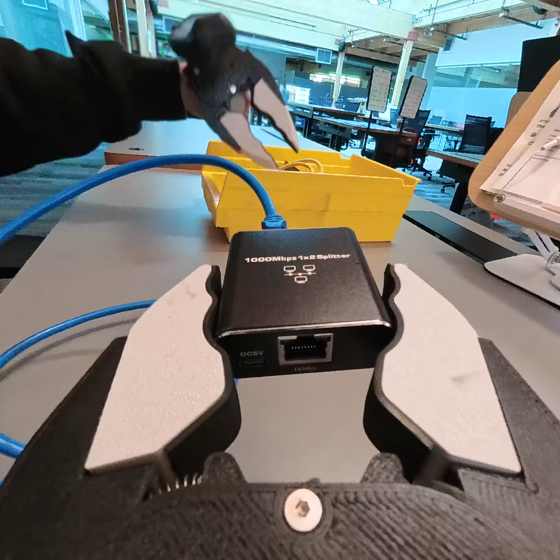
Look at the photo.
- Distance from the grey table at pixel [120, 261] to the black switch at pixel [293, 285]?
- 32.0 cm
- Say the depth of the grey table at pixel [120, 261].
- 36.9 cm
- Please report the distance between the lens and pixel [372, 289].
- 10.2 cm
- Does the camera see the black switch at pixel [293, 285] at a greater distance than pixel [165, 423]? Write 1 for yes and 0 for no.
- 1
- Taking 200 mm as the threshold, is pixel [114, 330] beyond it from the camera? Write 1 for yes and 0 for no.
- 1
